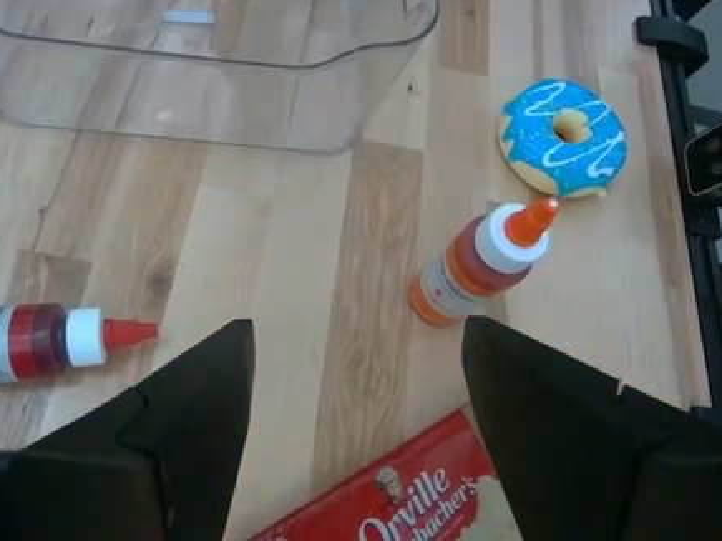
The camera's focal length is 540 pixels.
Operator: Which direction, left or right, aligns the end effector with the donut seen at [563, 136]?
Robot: Right.
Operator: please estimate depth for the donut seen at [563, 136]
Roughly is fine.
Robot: Roughly 36 cm.
